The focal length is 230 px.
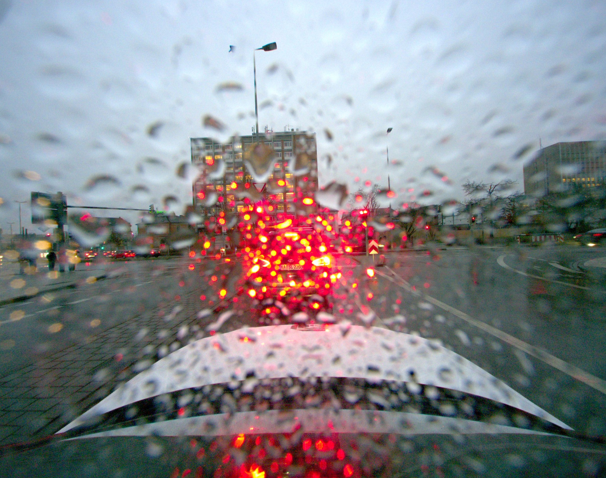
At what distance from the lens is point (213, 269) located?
28.5 metres

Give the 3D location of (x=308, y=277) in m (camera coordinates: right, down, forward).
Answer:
(0.12, 0.78, 4.79)

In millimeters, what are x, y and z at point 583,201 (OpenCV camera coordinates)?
(53106, -6983, 42666)

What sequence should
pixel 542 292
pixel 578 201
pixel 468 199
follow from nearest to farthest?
pixel 542 292, pixel 468 199, pixel 578 201

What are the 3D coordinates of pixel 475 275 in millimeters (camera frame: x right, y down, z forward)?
(6365, 1344, 8393)

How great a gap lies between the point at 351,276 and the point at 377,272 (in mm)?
2785

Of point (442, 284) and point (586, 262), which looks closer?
point (442, 284)

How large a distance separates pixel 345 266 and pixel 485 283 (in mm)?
6563

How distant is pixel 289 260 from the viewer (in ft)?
15.9

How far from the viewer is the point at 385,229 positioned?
12.2m

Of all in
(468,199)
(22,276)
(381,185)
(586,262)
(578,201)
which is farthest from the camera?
(578,201)

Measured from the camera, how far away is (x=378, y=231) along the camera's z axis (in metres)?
12.3

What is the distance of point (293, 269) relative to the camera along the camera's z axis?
481 cm

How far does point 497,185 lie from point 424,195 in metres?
46.7

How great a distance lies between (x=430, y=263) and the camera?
11723 mm

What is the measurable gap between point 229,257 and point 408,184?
23503 mm

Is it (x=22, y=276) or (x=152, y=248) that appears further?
(x=152, y=248)

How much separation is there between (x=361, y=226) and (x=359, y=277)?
275 centimetres

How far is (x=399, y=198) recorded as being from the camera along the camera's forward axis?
11.9m

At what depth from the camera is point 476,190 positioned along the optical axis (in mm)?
45076

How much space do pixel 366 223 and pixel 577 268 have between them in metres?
8.41

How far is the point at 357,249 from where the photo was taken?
1261 centimetres

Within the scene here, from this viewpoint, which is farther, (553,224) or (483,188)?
(553,224)
